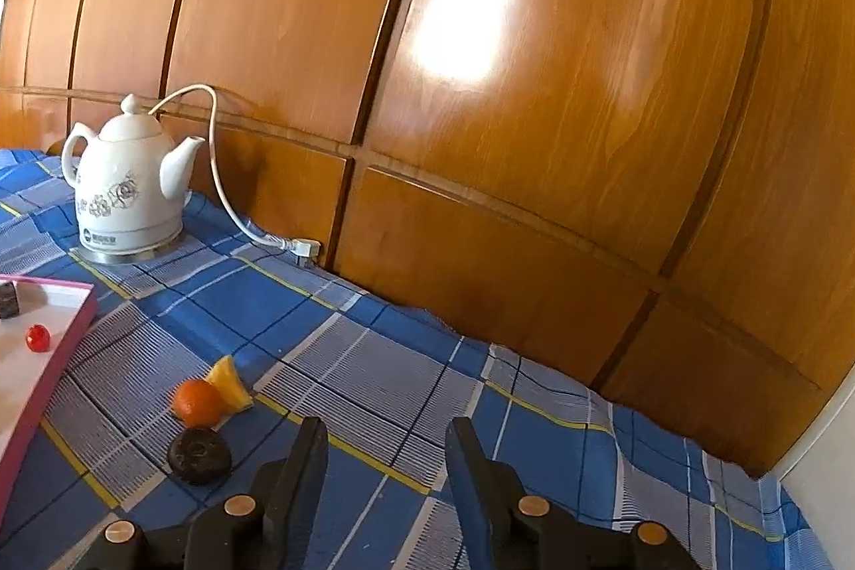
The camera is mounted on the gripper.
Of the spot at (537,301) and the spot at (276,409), the spot at (537,301) is higher.
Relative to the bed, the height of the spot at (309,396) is 0.0 cm.
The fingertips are 16.3 cm off the bed.
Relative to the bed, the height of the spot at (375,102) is 21.8 cm.
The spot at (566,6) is 39.4 cm above the bed.
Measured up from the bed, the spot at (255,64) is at 23.4 cm.
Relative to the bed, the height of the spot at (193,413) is 2.5 cm.
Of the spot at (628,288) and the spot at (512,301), the spot at (512,301) is lower.
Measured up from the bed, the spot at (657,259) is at 18.0 cm.
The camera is 26.4 cm above the bed.
